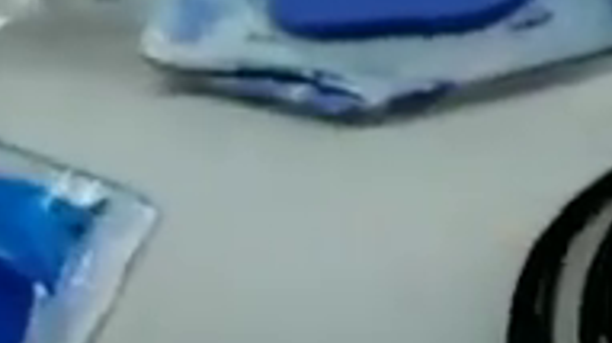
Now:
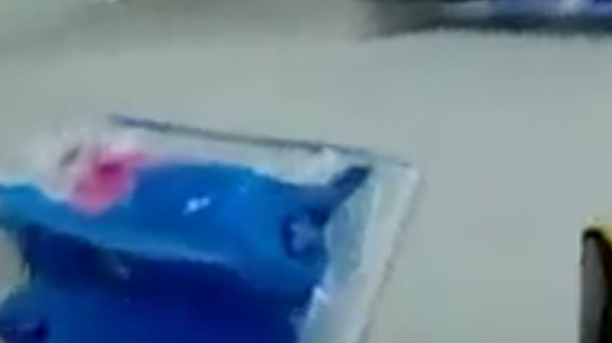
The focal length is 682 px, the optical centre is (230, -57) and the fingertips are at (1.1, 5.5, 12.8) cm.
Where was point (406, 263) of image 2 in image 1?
[139, 279]
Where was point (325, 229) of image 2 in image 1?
[76, 243]
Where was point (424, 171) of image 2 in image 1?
[163, 211]
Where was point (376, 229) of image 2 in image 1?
[110, 249]
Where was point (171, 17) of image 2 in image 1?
[33, 50]
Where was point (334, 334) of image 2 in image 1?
[74, 321]
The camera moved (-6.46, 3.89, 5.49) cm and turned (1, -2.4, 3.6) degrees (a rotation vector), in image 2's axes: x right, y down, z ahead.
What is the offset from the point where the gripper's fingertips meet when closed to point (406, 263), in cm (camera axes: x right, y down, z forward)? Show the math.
In image 1: (139, 279)
Lens distortion: too large to triangulate
Estimated depth ~ 17.0 cm
Right of the camera ~ 4.9 cm
Down from the camera ~ 8.9 cm
From the fingertips = (right, down, depth) - fingertips = (4.9, 8.9, 17.0) - (1.1, 5.5, 12.8) = (3.8, 3.4, 4.2) cm
Would the fingertips close on that exact spot? no
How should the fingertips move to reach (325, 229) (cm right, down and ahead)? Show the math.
In image 1: (76, 243)
Lens distortion: too large to triangulate
Estimated depth ~ 17.0 cm
Right of the camera ~ 2.5 cm
Down from the camera ~ 7.7 cm
From the fingertips = (right, down, depth) - fingertips = (2.5, 7.7, 17.0) - (1.1, 5.5, 12.8) = (1.4, 2.2, 4.2) cm
Would the fingertips close on that exact spot? no
